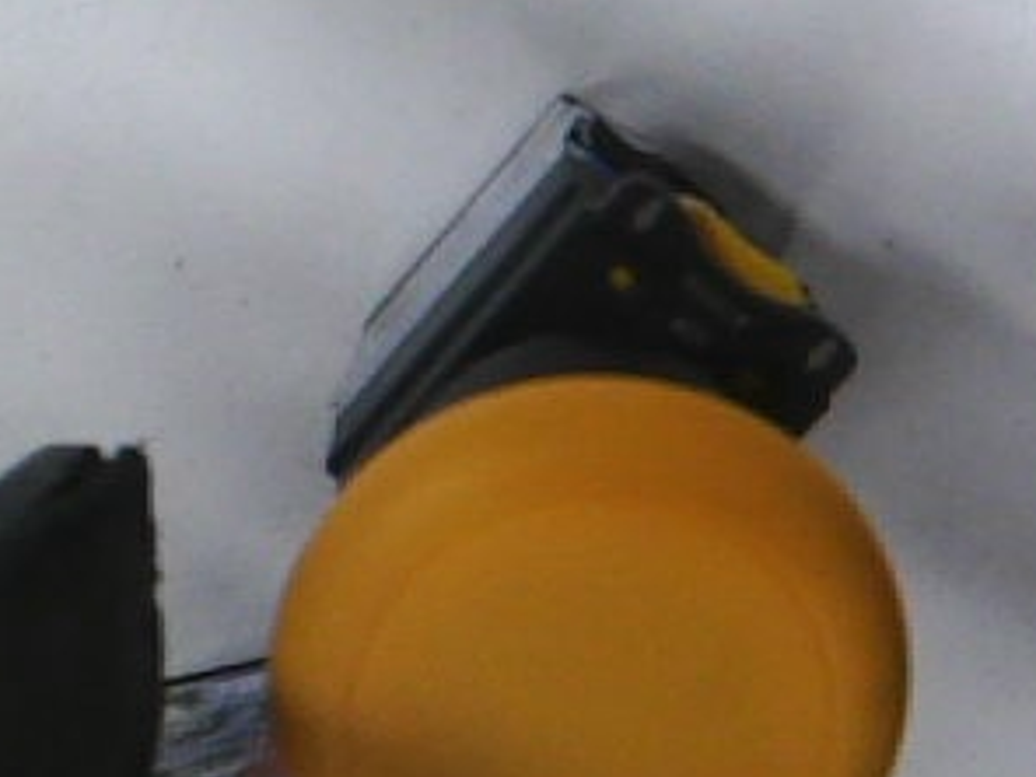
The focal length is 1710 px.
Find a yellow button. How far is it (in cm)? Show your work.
Position in the image: (589, 635)
Edges: (274, 675), (904, 675)
Span in the image = 904 − 274 = 630 px
Physical span ≈ 3.8 cm
Distance = focal length × physical span ÷ span in the image = 1710 × 3.8 ÷ 630 = 10.3 cm
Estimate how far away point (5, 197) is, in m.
0.17
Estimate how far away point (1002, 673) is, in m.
0.19
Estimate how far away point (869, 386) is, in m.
0.18
